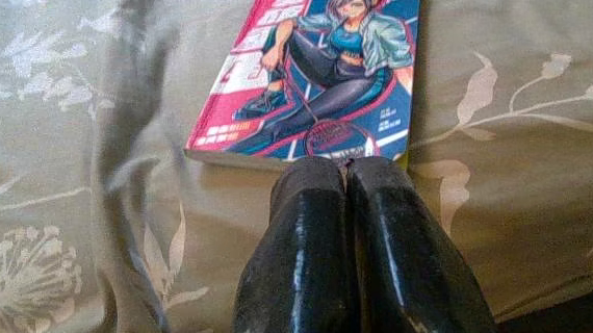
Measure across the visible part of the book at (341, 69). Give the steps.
Physical size ≈ 13.6 cm
Edge pixels: (218, 76), (413, 66)
Apparent size = √((413 − 218)² + (76 − 66)²) = 195 px
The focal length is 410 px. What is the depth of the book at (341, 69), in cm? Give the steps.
Depth = focal length × physical size ÷ apparent size = 410 × 13.6 ÷ 195 = 28.6 cm
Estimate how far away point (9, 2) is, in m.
0.394
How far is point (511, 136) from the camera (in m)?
0.252
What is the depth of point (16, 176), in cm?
27.0
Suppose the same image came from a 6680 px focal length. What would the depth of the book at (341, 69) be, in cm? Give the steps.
Depth = focal length × physical size ÷ apparent size = 6680 × 13.6 ÷ 195 = 465.9 cm
